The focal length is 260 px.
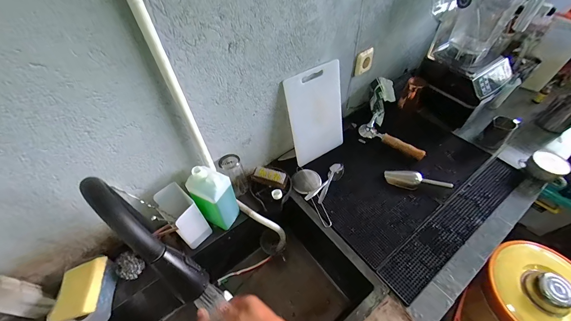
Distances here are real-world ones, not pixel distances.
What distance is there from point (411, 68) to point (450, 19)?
0.729 ft

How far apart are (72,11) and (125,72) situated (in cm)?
10.3

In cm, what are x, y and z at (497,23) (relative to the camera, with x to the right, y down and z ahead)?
(62.2, -40.1, 74.7)

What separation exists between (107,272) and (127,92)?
432 mm

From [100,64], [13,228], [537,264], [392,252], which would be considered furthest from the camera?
[537,264]

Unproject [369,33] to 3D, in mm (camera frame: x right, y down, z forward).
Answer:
(252, -383, 767)

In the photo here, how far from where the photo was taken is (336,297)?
2.584 ft

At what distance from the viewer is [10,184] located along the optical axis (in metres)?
0.421

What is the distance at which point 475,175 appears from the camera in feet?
2.621

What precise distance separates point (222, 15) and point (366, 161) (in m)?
0.624

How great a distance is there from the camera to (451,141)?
925 millimetres

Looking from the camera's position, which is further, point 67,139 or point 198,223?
point 198,223

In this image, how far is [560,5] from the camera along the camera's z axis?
1286 millimetres

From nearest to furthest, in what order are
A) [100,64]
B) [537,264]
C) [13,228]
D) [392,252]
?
[100,64], [13,228], [392,252], [537,264]

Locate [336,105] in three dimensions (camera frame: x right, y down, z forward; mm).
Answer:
(158, -171, 798)

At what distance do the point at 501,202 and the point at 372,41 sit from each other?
61.8 centimetres

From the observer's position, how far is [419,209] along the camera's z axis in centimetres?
75.4

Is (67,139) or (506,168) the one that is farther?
(506,168)

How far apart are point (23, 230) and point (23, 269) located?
112mm

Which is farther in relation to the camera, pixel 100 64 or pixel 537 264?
pixel 537 264

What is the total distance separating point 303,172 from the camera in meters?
0.805

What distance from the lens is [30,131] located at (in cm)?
39.6

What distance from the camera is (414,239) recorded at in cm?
68.4
